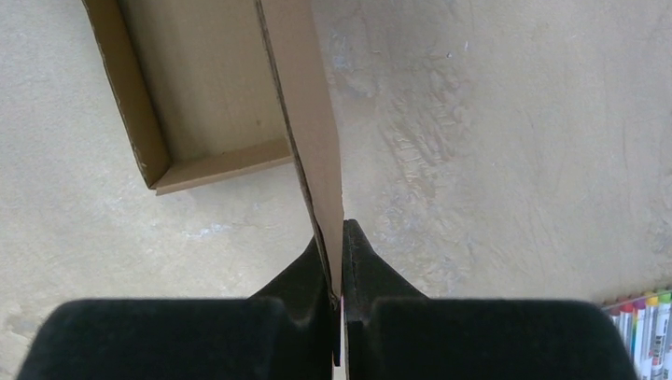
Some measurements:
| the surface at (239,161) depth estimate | 22.7 cm |
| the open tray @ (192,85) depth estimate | 22.9 cm |
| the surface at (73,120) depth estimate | 22.7 cm |
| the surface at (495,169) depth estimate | 28.1 cm |
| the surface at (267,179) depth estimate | 25.4 cm |
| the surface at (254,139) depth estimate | 24.1 cm |
